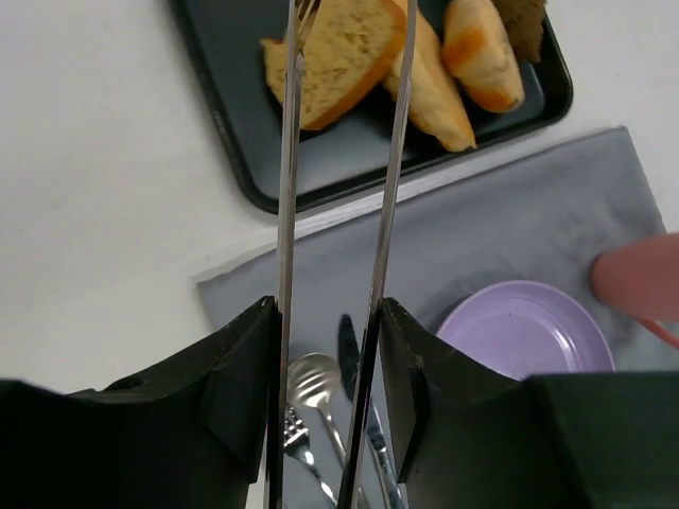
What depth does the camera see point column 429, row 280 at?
374 millimetres.

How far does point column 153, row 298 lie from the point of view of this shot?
320 millimetres.

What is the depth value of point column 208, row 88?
322 millimetres.

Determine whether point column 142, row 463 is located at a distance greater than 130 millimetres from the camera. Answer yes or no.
No.

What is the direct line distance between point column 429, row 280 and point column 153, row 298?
231 millimetres.

